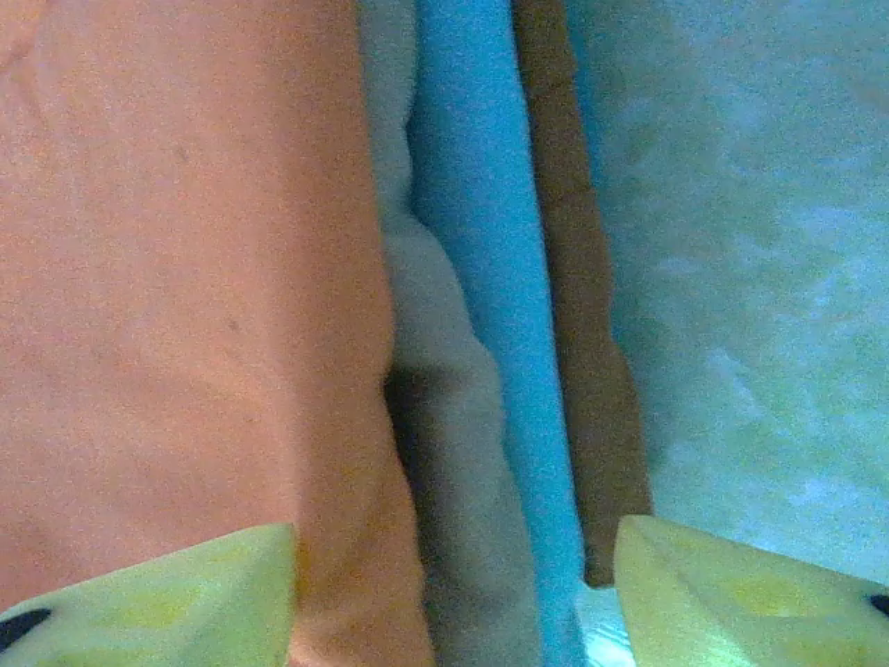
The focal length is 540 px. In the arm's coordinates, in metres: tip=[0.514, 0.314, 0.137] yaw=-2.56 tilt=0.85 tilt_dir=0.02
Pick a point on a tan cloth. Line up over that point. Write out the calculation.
Tan cloth: at (597, 382)
Where the gripper would land: (703, 436)
Offset right in the picture: about -0.013 m
Offset up in the picture: about 0.020 m
Picture right, in the arm's axes = (cos(yaw), sin(yaw)) = (cos(-2.56), sin(-2.56)) = (-0.836, -0.549)
Picture up, in the arm's axes = (-sin(yaw), cos(yaw)) = (0.549, -0.836)
Move = offset right * picture right + offset up * picture up = -0.013 * (-0.836, -0.549) + 0.020 * (0.549, -0.836) = (0.022, -0.010) m
Goal = tip + move = (0.514, 0.314) + (0.022, -0.010) = (0.536, 0.304) m
Length of the move = sqrt(0.022^2 + (-0.010)^2) = 0.024 m
Lined up before moving (within 0.02 m)? 0.024 >= 0.02, so no
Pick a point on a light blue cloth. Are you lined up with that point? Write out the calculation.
Light blue cloth: at (467, 131)
Where the gripper would land: (703, 436)
Offset right in the picture: about -0.026 m
Offset up in the picture: about 0.086 m
Picture right, in the arm's axes = (cos(yaw), sin(yaw)) = (cos(-2.56), sin(-2.56)) = (-0.836, -0.549)
Picture up, in the arm's axes = (-sin(yaw), cos(yaw)) = (0.549, -0.836)
Move = offset right * picture right + offset up * picture up = -0.026 * (-0.836, -0.549) + 0.086 * (0.549, -0.836) = (0.069, -0.058) m
Goal = tip + move = (0.514, 0.314) + (0.069, -0.058) = (0.583, 0.256) m
Length of the move = sqrt(0.069^2 + (-0.058)^2) = 0.090 m
Lined up (within 0.02 m)? 0.090 >= 0.02, so no
